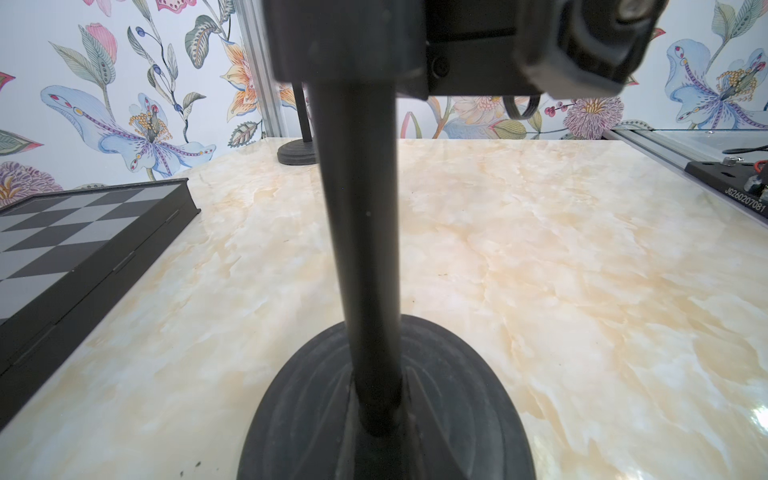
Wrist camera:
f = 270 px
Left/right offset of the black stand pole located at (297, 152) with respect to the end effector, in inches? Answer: Left: 5.5 in.
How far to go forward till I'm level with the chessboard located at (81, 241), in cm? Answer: Roughly 11.3 cm.
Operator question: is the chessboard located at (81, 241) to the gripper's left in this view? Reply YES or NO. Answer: YES.
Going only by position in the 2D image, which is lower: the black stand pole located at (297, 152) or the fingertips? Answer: The fingertips.
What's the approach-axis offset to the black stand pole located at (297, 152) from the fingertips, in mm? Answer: Roughly 404 mm.
